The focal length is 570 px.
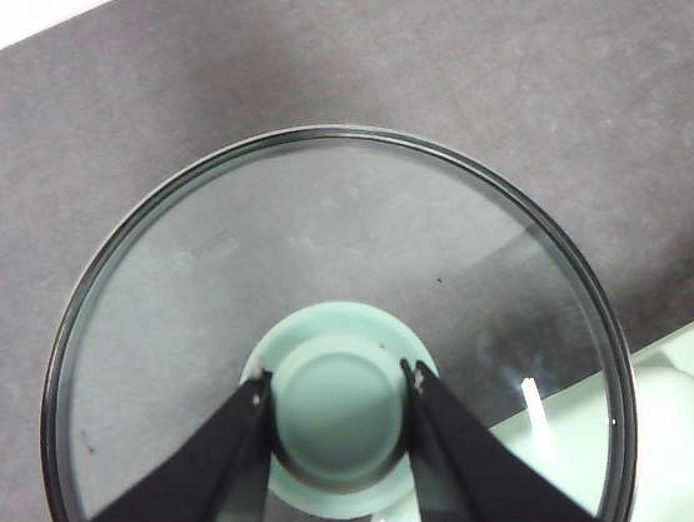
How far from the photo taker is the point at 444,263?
35.5 centimetres

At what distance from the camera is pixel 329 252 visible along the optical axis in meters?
0.358

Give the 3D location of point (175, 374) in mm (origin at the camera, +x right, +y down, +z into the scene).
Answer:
(-104, 69, 344)

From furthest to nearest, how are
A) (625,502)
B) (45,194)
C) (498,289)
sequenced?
(45,194) → (498,289) → (625,502)

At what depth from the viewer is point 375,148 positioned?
165 millimetres

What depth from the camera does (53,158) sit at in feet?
1.253

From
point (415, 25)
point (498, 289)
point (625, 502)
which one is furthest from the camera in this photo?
point (415, 25)

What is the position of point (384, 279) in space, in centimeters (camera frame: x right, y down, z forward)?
(2.3, 1.2, 35.5)

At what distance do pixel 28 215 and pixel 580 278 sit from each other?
0.352m

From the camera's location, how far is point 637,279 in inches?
13.98

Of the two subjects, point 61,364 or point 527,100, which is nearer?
point 61,364

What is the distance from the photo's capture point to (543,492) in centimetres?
7.6

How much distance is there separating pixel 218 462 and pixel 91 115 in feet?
1.200

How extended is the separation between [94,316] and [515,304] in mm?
259

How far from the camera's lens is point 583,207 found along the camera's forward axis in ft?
1.205

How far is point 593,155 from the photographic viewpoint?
14.76 inches

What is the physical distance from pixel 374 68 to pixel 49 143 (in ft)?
0.750

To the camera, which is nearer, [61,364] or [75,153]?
[61,364]

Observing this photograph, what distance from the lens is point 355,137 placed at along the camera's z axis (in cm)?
16.2

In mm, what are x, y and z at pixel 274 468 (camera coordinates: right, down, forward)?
(-14, 40, 112)

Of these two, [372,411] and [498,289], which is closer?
[372,411]

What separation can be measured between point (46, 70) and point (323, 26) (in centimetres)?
19.8

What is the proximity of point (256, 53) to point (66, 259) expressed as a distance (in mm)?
190
